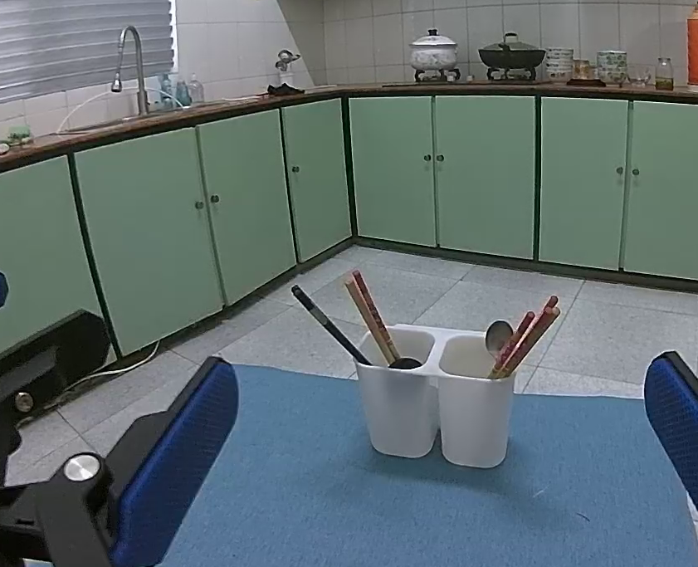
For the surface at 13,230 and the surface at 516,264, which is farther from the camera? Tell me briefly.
I'd go with the surface at 516,264.
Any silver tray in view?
no
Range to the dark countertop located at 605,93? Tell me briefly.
Maybe 5.3 feet.
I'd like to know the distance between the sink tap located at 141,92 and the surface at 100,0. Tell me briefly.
Close to 1.5 feet.
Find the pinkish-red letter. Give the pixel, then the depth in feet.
I can't find the pinkish-red letter in this picture.
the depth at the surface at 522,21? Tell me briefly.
Maybe 7.1 feet.
